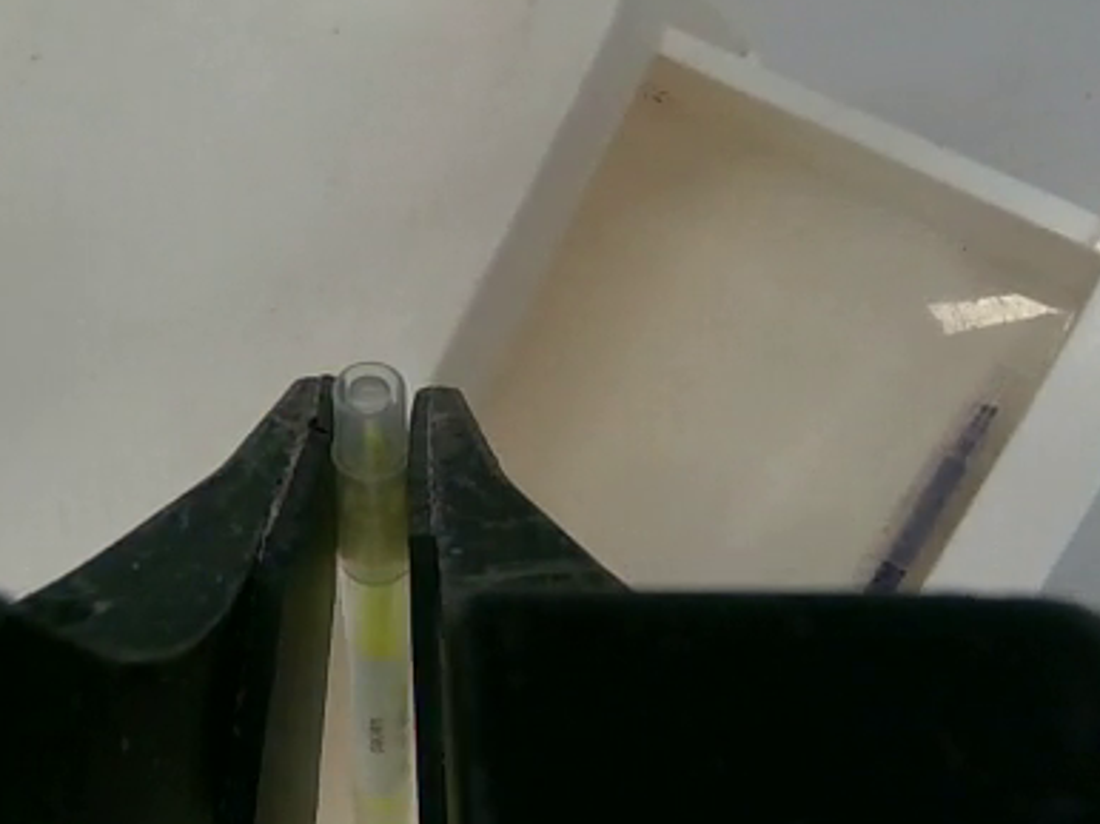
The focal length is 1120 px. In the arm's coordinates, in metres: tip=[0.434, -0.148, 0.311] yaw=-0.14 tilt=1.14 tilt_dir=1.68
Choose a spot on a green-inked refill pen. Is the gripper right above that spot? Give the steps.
Green-inked refill pen: at (369, 389)
Going straight down, the gripper lands at: (672, 449)
Gap right in the picture ≈ 0.007 m (measured in the arm's xy plane; from this camera angle, the point appears left of the landing spot)
Gap up in the picture ≈ 0.002 m
Picture right, in the arm's axes = (cos(yaw), sin(yaw)) = (cos(-0.14), sin(-0.14)) = (0.990, -0.140)
Picture up, in the arm's axes = (-sin(yaw), cos(yaw)) = (0.140, 0.990)
Move = gap right * picture right + gap up * picture up = 0.007 * (0.990, -0.140) + 0.002 * (0.140, 0.990) = (0.007, 0.001) m
Goal = tip + move = (0.434, -0.148) + (0.007, 0.001) = (0.441, -0.147) m
Distance to move = sqrt(0.007^2 + 0.001^2) = 0.007 m
Lined up (within 0.02 m)? 0.007 < 0.02, so yes
